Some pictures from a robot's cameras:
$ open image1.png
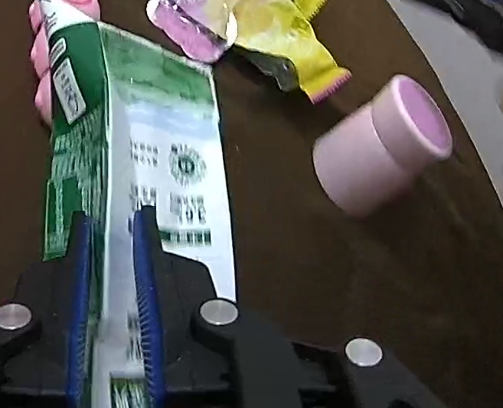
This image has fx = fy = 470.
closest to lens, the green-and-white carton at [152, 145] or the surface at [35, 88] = green-and-white carton at [152, 145]
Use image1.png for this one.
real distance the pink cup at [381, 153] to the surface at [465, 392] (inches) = 6.8
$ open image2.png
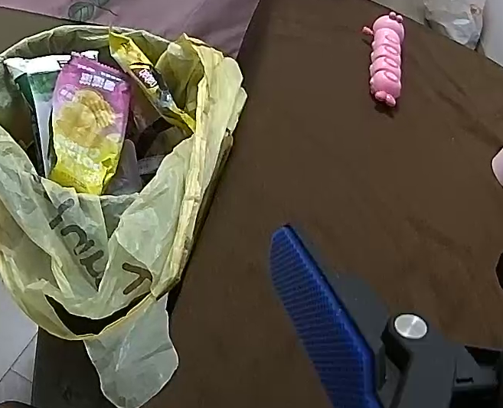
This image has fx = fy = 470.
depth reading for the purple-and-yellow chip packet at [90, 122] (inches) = 13.9
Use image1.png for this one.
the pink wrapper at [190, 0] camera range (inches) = 9.6
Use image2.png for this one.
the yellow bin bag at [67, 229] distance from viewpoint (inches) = 10.9
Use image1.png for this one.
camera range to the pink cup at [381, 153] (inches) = 9.3
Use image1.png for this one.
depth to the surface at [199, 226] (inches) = 5.7
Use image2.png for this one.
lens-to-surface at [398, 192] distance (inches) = 14.3
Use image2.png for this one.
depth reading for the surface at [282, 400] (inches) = 9.3
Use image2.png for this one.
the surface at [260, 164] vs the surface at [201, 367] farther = surface at [260, 164]
